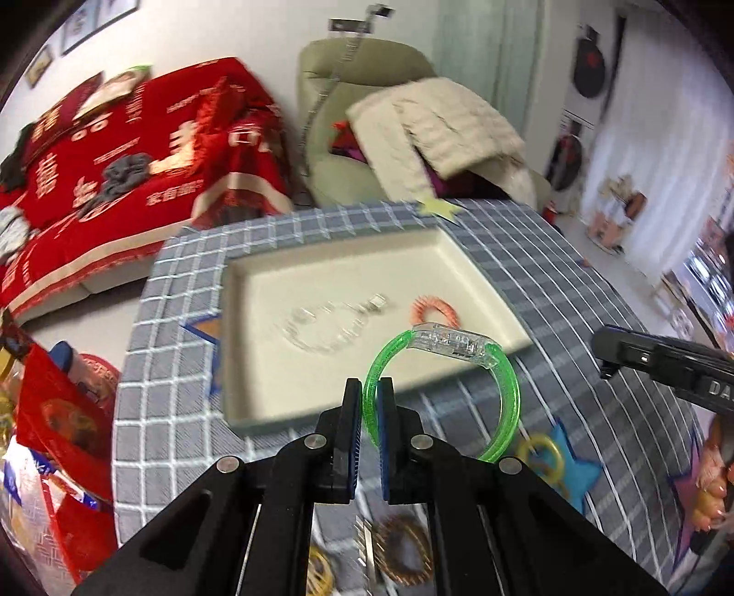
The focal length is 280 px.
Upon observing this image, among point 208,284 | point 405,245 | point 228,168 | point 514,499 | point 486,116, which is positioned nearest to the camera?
point 514,499

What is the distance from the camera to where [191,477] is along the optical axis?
17.2 cm

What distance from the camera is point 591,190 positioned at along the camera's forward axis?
1715 mm

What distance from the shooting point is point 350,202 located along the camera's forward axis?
0.64 m

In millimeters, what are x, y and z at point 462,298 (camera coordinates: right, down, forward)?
(111, -19, 331)

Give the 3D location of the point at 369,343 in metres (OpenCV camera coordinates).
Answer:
(-0.001, 0.029, 0.276)

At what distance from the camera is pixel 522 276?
1.224 feet

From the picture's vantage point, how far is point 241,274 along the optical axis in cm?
32.1

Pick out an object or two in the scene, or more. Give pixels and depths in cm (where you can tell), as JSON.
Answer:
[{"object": "green translucent bangle", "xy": [507, 399]}, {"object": "orange coil hair tie", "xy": [434, 312]}, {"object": "tabletop", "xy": [573, 293], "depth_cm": 35.7}, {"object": "brown coil hair tie", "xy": [404, 548]}, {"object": "yellow star sticker", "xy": [437, 209], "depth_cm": 48.4}, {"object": "clear beaded bracelet", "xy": [330, 325]}]

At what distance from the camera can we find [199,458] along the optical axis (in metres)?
0.18

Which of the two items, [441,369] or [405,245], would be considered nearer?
[441,369]

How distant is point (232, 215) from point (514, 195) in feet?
2.94

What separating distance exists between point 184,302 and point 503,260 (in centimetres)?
45.1

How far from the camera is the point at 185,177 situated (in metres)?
0.80

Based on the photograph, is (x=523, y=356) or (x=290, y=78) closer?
(x=523, y=356)

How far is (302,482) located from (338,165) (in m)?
0.84

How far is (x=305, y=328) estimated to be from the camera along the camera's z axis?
284mm

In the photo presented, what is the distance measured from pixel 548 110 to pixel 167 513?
5.565 ft
